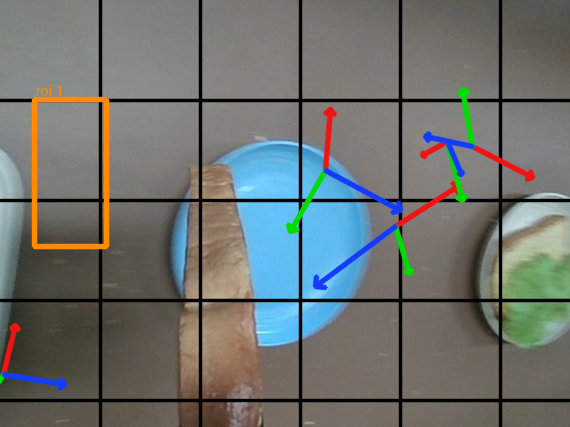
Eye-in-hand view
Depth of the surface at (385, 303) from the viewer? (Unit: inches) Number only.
23.1
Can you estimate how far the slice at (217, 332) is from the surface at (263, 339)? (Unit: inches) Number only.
15.3
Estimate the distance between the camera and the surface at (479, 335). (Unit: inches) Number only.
26.0
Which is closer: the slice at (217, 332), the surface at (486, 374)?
slice at (217, 332)
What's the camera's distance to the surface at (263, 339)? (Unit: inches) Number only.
19.7
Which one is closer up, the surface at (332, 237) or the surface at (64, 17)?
surface at (64, 17)
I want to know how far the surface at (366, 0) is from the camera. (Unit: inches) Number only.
20.7
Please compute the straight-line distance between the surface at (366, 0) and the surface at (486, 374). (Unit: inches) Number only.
19.1
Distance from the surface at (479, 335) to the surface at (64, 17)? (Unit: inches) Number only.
23.1
